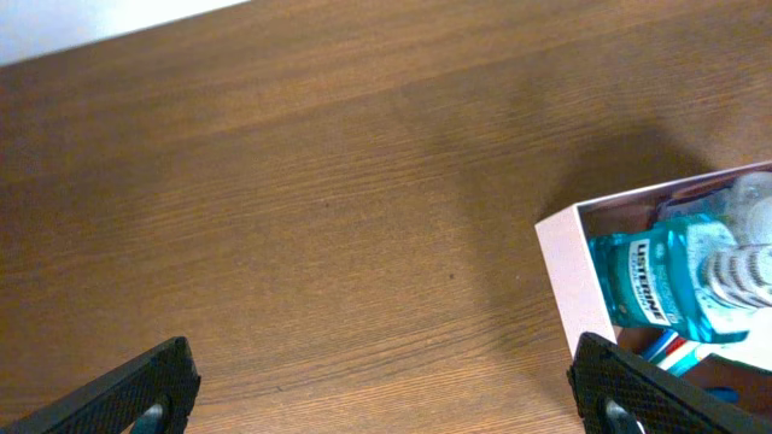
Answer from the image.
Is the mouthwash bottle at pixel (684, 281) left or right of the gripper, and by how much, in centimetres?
right 17.4 centimetres
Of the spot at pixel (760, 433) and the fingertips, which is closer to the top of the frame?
the fingertips
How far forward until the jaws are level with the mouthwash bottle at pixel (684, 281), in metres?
approx. 0.116 metres
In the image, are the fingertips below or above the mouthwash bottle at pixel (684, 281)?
below
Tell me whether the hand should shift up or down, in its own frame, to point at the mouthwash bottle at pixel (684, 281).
down
